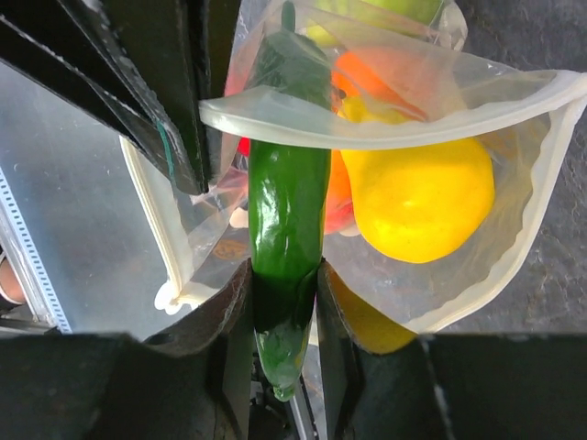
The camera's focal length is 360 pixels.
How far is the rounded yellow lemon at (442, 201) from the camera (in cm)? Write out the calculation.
True span ≈ 6.2 cm
Edges: (354, 210), (493, 196)
Span in the image = √((493 − 354)² + (210 − 196)²) = 140 px
Depth = focal length × true span / span in the image = 360 × 6.2 / 140 = 15.9 cm
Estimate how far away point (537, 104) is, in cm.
10.2
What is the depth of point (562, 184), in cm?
25.9
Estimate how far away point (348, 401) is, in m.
0.065
